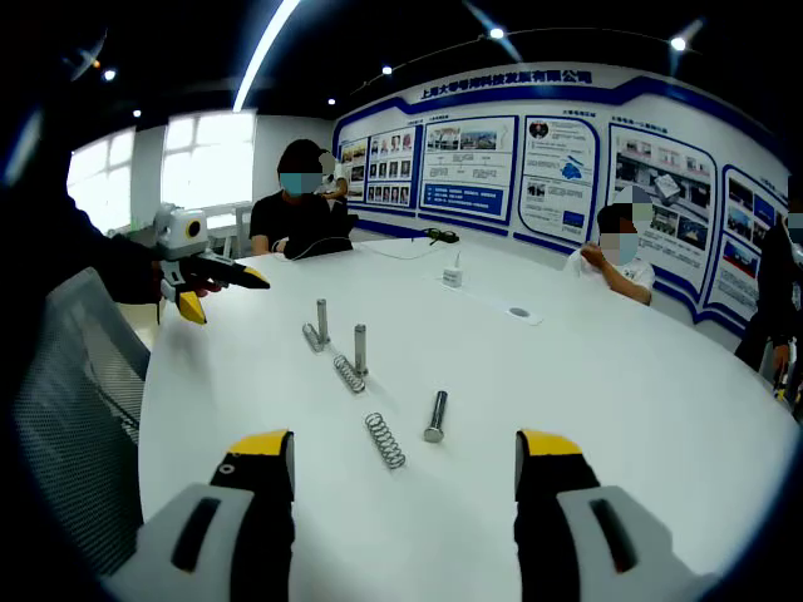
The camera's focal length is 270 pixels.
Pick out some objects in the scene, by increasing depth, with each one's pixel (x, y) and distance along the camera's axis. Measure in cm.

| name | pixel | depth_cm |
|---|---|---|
| metal spring | [389, 450] | 18.6 |
| metal bolt | [433, 433] | 20.0 |
| metal bolt | [360, 330] | 25.7 |
| metal spring | [341, 364] | 28.2 |
| metal spring | [309, 331] | 33.9 |

